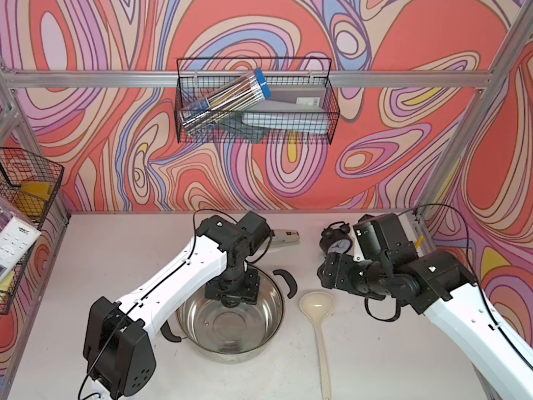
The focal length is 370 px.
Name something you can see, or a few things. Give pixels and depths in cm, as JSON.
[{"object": "white box in basket", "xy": [297, 108], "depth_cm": 90.0}, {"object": "yellow object in basket", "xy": [31, 198], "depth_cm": 79.0}, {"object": "pack of pencils", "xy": [253, 88], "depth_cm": 79.0}]
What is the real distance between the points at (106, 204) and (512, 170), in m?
1.13
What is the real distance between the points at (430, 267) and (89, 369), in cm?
49.7
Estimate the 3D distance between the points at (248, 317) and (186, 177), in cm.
47.5
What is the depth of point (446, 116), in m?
1.01
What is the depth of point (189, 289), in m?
0.56
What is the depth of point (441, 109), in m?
1.00
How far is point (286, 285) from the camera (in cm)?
91.3
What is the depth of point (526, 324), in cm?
82.8
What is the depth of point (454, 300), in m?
0.47
